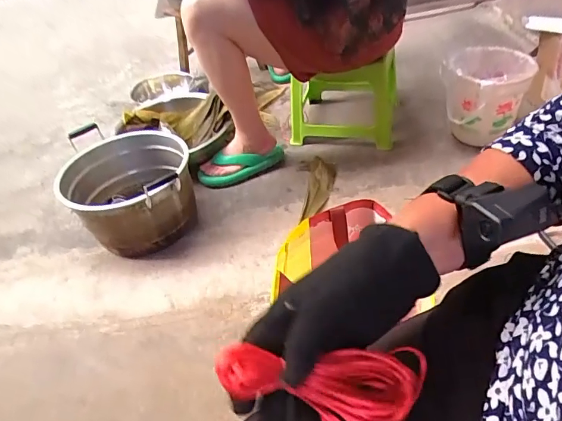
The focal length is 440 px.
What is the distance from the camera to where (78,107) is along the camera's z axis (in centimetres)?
174.8

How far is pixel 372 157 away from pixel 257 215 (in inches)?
14.90

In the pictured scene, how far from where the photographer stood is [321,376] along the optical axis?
0.29 metres

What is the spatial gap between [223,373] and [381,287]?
0.11 m

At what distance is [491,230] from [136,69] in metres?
2.00

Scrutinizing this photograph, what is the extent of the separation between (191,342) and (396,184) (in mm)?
670

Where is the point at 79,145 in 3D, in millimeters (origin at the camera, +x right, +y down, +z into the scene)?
(-543, -176, 1236)

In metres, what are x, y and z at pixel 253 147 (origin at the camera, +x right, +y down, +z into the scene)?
(-0.077, -0.185, 1.294)

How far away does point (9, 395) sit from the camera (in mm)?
885

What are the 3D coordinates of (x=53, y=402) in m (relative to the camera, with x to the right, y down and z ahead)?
(-0.425, 0.361, 0.861)

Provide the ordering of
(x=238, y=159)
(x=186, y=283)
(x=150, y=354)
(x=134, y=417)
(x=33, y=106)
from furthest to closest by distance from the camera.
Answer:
(x=33, y=106)
(x=238, y=159)
(x=186, y=283)
(x=150, y=354)
(x=134, y=417)

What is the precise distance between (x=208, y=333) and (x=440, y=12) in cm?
141.1

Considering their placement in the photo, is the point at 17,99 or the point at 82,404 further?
the point at 17,99

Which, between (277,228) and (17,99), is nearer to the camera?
(277,228)

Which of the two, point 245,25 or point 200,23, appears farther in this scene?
point 245,25

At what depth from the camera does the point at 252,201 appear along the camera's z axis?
4.037 feet

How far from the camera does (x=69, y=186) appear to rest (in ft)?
3.88

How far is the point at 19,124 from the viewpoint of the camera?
1794 millimetres

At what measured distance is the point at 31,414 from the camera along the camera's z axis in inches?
33.55

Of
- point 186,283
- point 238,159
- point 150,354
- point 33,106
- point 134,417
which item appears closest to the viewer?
point 134,417

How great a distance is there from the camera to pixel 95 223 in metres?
1.05

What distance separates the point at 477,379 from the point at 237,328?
67.2 cm

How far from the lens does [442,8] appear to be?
1599 millimetres
